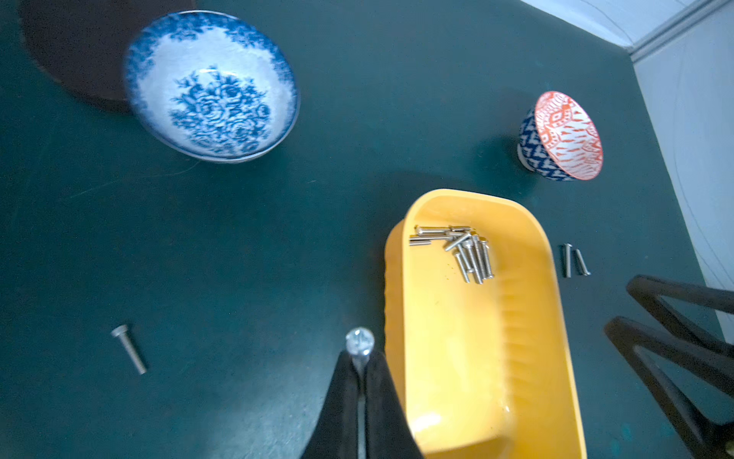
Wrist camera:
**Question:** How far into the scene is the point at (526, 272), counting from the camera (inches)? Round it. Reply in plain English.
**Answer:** In camera coordinates, the point at (526, 272) has a depth of 10 in.

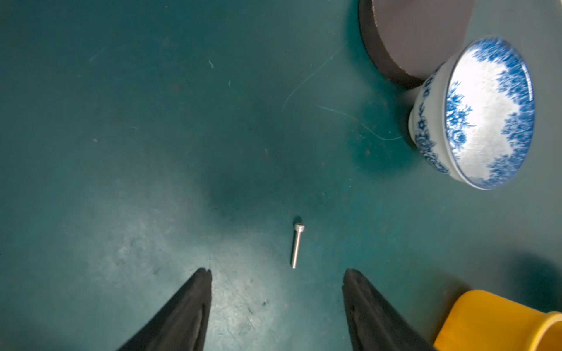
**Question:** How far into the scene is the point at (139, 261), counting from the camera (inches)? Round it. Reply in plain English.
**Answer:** In camera coordinates, the point at (139, 261) has a depth of 5 in.

